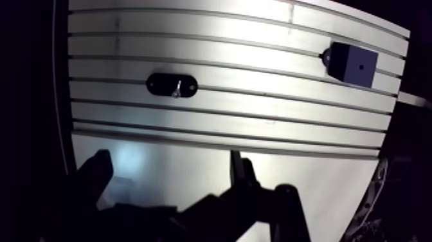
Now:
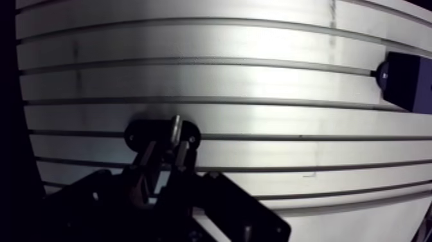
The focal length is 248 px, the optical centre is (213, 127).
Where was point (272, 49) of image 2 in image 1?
[248, 34]
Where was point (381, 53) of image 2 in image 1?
[327, 42]
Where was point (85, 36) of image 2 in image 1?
[125, 14]
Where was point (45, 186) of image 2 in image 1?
[74, 123]
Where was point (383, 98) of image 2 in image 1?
[327, 73]
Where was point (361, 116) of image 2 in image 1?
[310, 84]
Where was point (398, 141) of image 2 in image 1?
[341, 108]
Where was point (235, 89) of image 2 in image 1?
[222, 57]
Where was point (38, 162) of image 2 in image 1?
[72, 102]
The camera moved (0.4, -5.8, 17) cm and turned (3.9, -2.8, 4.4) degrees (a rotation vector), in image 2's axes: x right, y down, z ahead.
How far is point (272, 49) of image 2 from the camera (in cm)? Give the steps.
Same point in image 1: (248, 34)
Lens distortion: too large to triangulate
Depth: about 28.9 cm
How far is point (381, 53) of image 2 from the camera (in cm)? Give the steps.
Same point in image 1: (327, 42)
Lens distortion: too large to triangulate
Depth: about 28.6 cm
